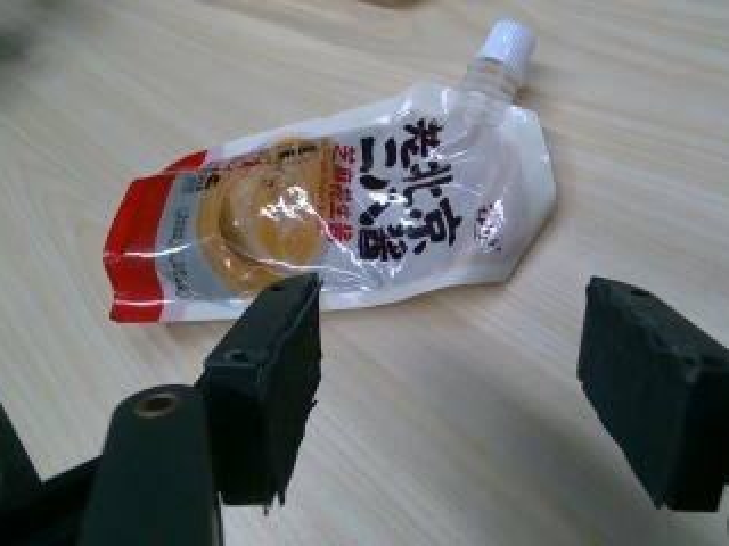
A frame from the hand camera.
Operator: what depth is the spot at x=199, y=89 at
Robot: 27.2 cm
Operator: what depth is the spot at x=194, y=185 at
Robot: 19.4 cm
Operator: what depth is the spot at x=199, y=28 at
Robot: 30.5 cm
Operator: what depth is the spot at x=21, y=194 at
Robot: 28.7 cm
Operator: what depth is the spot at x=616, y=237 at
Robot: 14.7 cm
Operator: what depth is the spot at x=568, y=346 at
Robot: 13.7 cm
